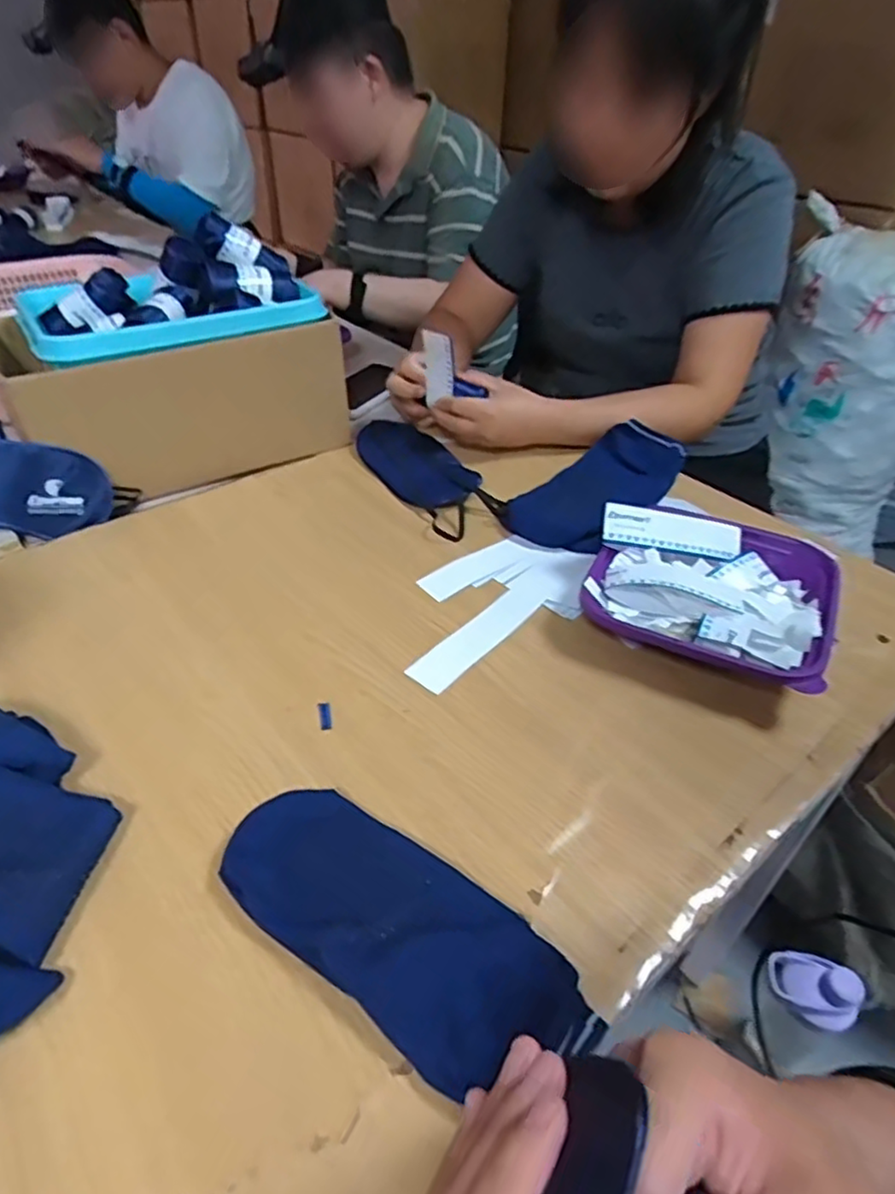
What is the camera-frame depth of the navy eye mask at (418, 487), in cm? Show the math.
Edge pixels: (356, 435), (463, 531)
Physical size across the line of sight ≈ 15.8 cm
Apparent size = √((463 - 356)² + (531 - 435)²) = 144 px
Focal length ≈ 670 px
Distance from the camera = focal length × physical size / apparent size = 670 × 15.8 / 144 = 73.5 cm
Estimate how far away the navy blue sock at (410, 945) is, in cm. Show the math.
Edge pixels: (288, 792), (568, 1055)
Physical size across the line of sight ≈ 20.7 cm
Apparent size = √((568 - 288)² + (1055 - 792)²) = 384 px
Distance from the camera = focal length × physical size / apparent size = 670 × 20.7 / 384 = 36.1 cm
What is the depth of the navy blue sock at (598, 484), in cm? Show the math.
Edge pixels: (532, 543), (676, 442)
Physical size across the line of sight ≈ 18.1 cm
Apparent size = √((676 - 532)² + (543 - 442)²) = 176 px
Distance from the camera = focal length × physical size / apparent size = 670 × 18.1 / 176 = 68.9 cm
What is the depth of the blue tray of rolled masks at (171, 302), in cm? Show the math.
Edge pixels: (15, 314), (287, 264)
Physical size across the line of sight ≈ 28.0 cm
Apparent size = √((287 - 15)² + (314 - 264)²) = 277 px
Distance from the camera = focal length × physical size / apparent size = 670 × 28.0 / 277 = 67.7 cm
